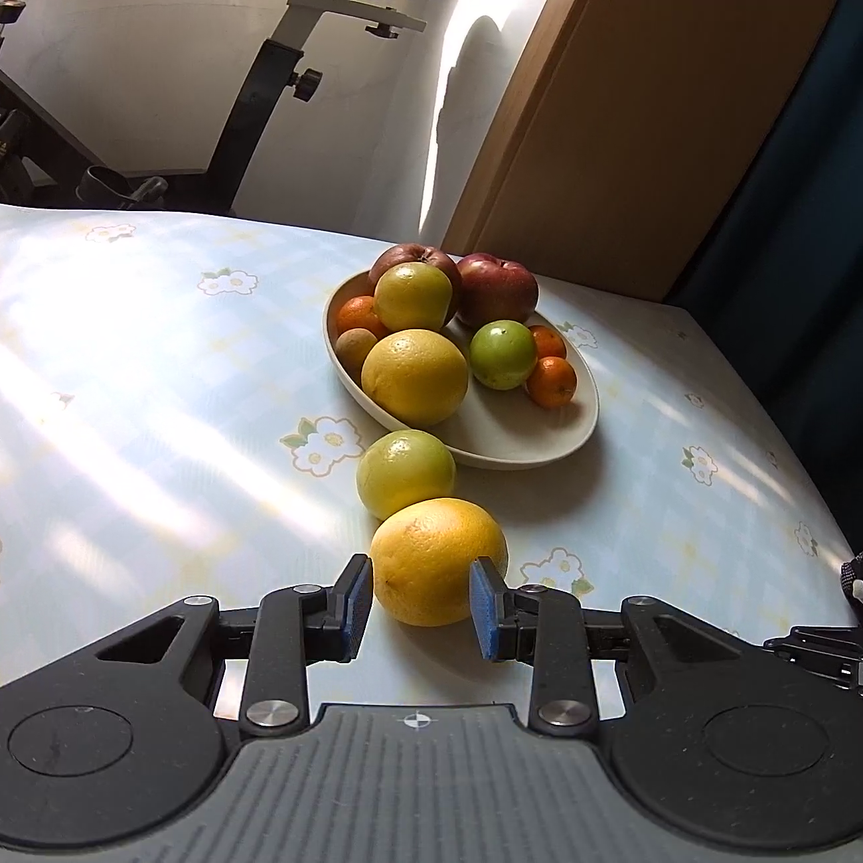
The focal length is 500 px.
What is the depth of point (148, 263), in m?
0.323
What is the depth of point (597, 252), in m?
0.536
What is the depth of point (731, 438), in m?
0.424
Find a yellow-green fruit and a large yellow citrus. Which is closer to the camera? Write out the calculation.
Yellow-green fruit: pixel (405, 473), depth ≈ 22.2 cm
Large yellow citrus: pixel (438, 558), depth ≈ 18.7 cm
Comparison: 18.7 < 22.2
Answer: large yellow citrus
